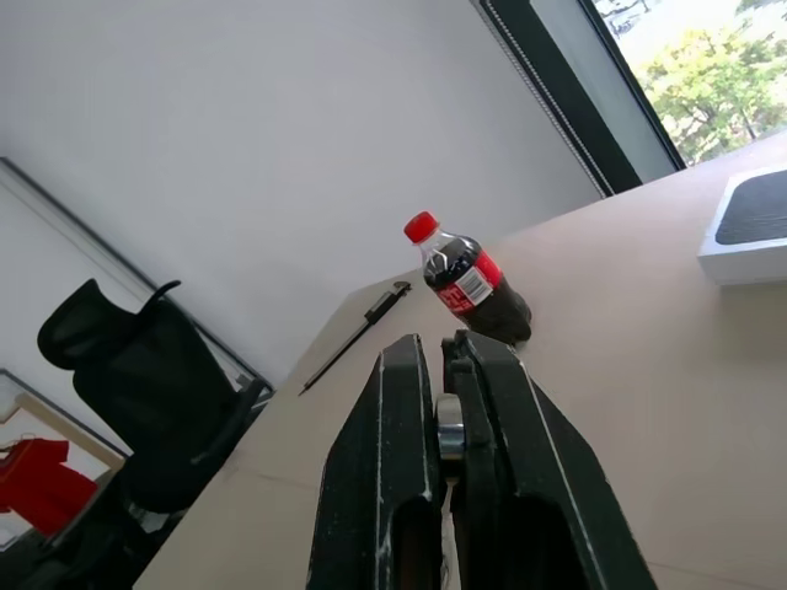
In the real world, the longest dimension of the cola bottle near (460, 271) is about 148 mm.
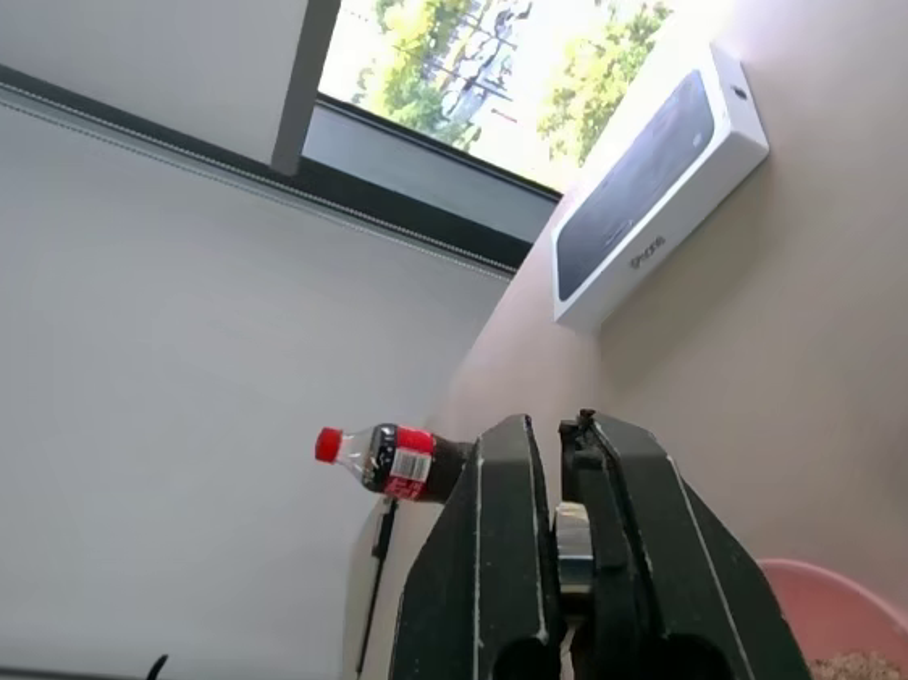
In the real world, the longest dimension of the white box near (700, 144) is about 177 mm.
